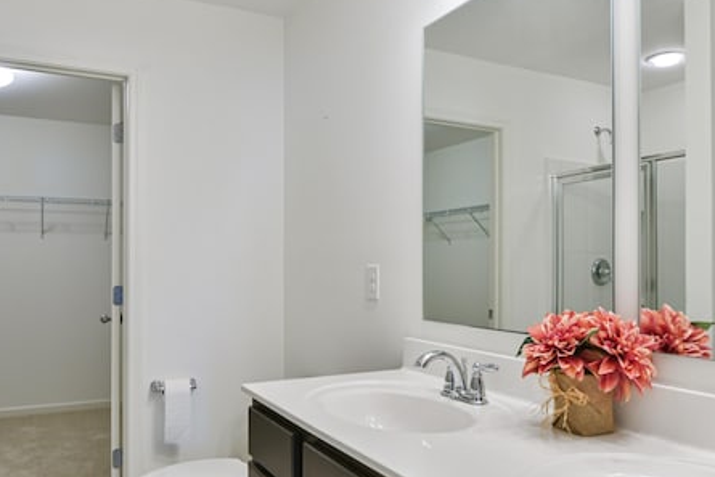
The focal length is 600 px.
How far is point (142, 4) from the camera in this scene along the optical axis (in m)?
2.64

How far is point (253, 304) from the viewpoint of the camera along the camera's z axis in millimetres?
2801

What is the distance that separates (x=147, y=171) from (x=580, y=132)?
1.86 metres

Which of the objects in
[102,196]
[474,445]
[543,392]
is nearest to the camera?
[474,445]

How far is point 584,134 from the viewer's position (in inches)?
55.1

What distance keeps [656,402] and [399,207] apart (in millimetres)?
1075

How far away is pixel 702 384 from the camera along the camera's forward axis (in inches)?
43.5

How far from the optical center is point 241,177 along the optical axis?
281 cm

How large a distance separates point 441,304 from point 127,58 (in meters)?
1.77

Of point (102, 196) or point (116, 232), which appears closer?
point (116, 232)

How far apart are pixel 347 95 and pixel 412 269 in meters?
0.79

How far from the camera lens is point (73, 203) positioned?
471 centimetres

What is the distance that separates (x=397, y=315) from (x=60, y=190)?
12.2 feet

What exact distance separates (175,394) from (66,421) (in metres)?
2.40

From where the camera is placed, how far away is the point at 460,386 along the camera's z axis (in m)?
1.56

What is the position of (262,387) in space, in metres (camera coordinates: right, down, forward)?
(-0.27, 0.42, 1.64)

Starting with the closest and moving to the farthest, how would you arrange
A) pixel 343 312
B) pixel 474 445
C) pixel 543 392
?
pixel 474 445, pixel 543 392, pixel 343 312

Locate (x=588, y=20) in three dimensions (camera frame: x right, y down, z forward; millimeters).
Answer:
(534, -503, 1417)

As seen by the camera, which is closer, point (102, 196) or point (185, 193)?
point (185, 193)

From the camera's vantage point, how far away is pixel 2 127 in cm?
453

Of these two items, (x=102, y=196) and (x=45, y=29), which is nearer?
(x=45, y=29)

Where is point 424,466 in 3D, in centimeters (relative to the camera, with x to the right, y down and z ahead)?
(11, 38, 96)

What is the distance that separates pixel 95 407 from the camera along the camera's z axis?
472 centimetres
